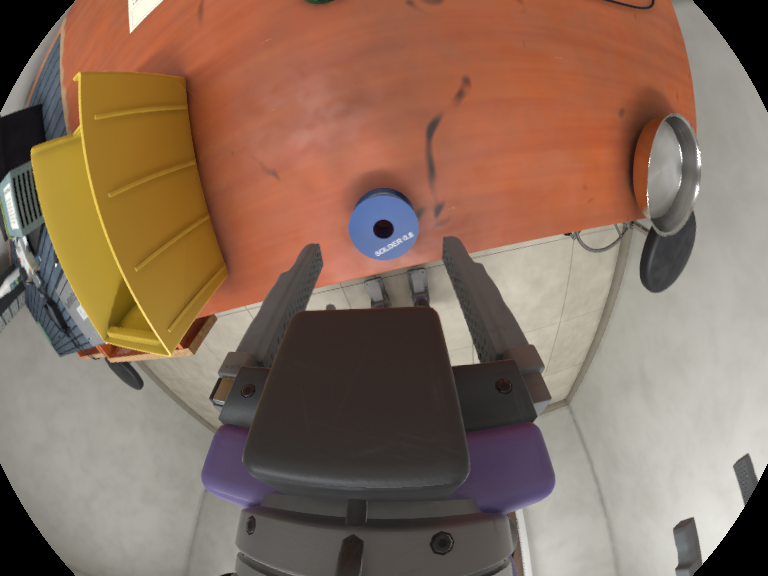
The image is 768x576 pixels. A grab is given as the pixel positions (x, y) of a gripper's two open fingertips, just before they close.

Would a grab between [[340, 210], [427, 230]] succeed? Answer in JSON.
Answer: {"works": true}

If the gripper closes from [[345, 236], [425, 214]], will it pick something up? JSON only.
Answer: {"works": true}

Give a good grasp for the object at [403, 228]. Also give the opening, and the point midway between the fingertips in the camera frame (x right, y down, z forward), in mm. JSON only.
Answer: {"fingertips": [[339, 219], [428, 223]], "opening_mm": 78, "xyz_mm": [0, -58, 215]}

